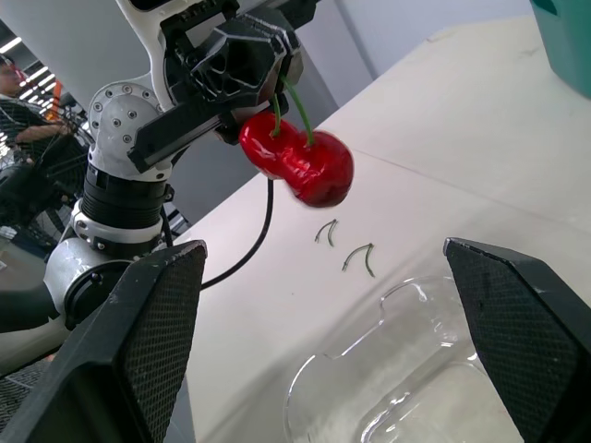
Along the viewing direction, how far away is the point at (230, 117) in m? Reply in plain English.
Answer: 0.16 metres, roughly.
Is distance camera to the point at (504, 316) smaller than 0.1 metres?
Answer: Yep
Could you check which is nearer to the camera, the point at (410, 425) or the point at (254, 413)? Reply in plain English.
Answer: I'd say the point at (410, 425).
Tell me the distance between the camera and the point at (487, 220). I need it in m. Reply in plain English.
Answer: Close to 0.36 metres.
I'd like to know which is nearer the camera: the point at (109, 165) or the point at (186, 115). Reply in plain English.
Answer: I'd say the point at (186, 115).
Kindly provide the distance between the point at (504, 316) and the point at (109, 165). I need it in m. Reply in plain English.
Answer: Around 0.25 metres, point to point.
